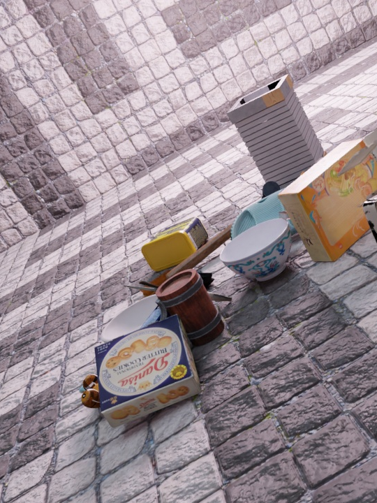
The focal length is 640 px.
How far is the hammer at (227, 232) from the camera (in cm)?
145.2
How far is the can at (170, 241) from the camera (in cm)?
157.3
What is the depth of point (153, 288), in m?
1.169
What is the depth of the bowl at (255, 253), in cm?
120.5
